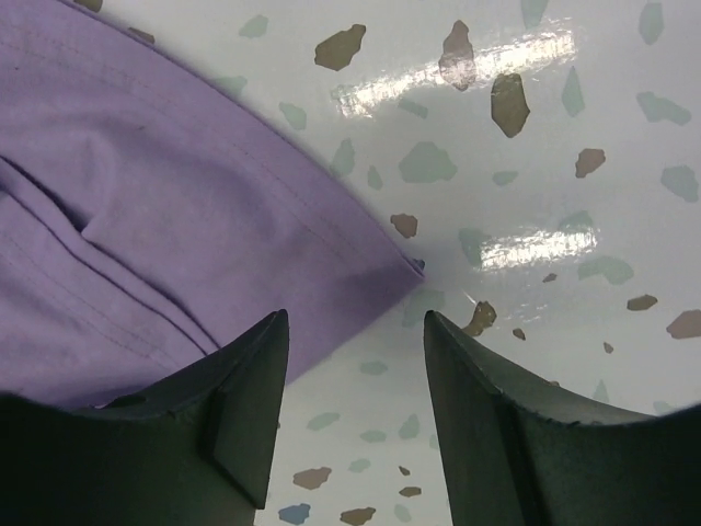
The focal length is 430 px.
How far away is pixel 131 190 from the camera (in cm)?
17.2

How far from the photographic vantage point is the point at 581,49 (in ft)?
0.450

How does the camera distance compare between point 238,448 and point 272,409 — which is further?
point 272,409

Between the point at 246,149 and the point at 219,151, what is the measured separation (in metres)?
0.011

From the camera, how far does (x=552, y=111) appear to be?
0.144 metres

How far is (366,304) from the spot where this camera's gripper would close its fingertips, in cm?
2.6

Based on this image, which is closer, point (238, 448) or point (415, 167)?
point (238, 448)

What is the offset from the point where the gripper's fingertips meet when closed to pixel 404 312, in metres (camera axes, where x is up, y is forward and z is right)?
(0.001, 0.024, 0.020)

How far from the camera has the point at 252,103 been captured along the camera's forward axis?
156 millimetres

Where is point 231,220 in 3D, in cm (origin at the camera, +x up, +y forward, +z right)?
(1.9, 17.1, -5.1)

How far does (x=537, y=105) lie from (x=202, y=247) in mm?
136

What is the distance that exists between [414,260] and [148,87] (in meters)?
0.119

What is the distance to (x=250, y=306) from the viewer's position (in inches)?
7.15

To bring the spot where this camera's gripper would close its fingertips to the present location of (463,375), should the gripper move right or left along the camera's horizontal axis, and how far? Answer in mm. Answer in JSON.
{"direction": "right", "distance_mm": 24}

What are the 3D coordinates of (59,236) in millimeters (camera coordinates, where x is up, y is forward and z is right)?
(14, 182, -128)

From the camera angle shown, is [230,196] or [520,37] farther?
[230,196]

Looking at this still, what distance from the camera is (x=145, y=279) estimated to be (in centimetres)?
18.4

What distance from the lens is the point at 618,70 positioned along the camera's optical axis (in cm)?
13.8

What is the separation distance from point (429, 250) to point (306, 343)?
6.6cm

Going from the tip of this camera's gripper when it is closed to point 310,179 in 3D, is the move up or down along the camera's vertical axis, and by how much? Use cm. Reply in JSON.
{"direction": "up", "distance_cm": 5.2}

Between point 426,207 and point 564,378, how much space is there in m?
0.090

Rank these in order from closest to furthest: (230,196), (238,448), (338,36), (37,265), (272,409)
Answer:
1. (238,448)
2. (272,409)
3. (338,36)
4. (230,196)
5. (37,265)

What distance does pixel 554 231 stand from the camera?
0.513 ft

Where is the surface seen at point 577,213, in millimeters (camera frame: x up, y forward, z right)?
(20, 153, 78)

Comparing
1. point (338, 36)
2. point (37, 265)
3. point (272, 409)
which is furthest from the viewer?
point (37, 265)

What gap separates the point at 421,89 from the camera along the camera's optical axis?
0.147 meters

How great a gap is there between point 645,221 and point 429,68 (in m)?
0.093
